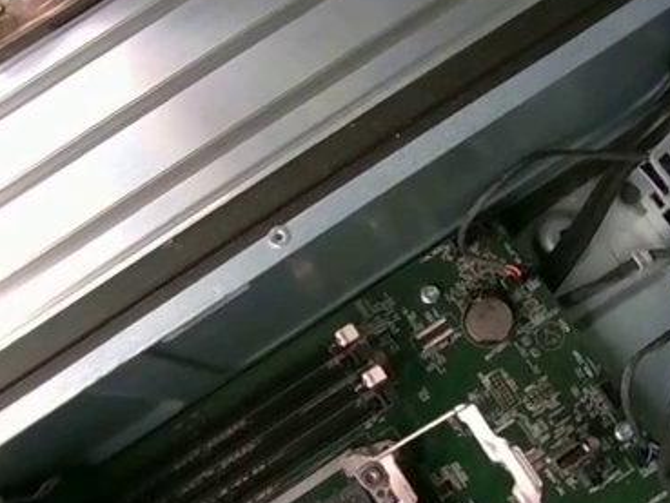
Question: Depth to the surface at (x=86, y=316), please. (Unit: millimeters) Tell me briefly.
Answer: Roughly 168 mm.

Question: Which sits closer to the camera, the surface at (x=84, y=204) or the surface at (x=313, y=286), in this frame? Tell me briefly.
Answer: Should be the surface at (x=313, y=286).

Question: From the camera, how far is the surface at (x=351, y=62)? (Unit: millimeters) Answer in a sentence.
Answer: Its depth is about 356 mm.

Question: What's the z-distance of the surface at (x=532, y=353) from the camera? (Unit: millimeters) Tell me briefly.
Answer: Estimated at 303 mm.

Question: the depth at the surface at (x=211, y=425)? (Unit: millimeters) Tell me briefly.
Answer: Estimated at 307 mm.

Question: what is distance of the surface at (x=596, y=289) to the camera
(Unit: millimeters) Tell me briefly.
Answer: 320 mm from the camera.

